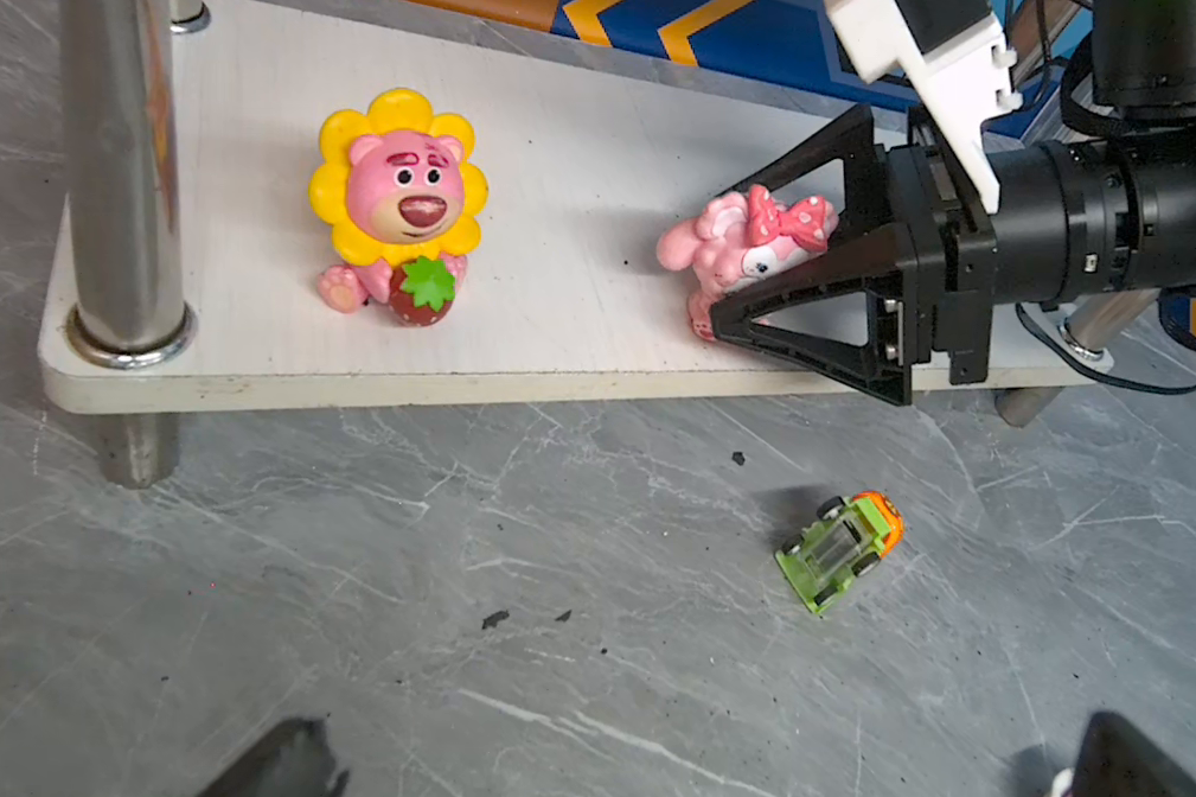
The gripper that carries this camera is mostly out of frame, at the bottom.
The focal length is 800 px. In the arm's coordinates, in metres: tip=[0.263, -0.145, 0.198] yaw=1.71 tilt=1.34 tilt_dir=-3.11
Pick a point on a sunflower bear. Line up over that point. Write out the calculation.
Sunflower bear: pixel (400, 209)
Going straight down, the gripper lands: below the picture
Offset right in the picture ≈ -0.064 m
Offset up in the picture ≈ 0.169 m
Picture right, in the arm's axes = (cos(yaw), sin(yaw)) = (cos(1.71), sin(1.71)) = (-0.139, 0.990)
Picture up, in the arm's axes = (-sin(yaw), cos(yaw)) = (-0.990, -0.139)
Move = offset right * picture right + offset up * picture up = -0.064 * (-0.139, 0.990) + 0.169 * (-0.990, -0.139) = (-0.158, -0.087) m
Target = tip + move = (0.263, -0.145) + (-0.158, -0.087) = (0.105, -0.232) m
Length of the move = sqrt((-0.158)^2 + (-0.087)^2) = 0.180 m
Lined up to begin with (within 0.02 m)? 0.180 >= 0.02, so no
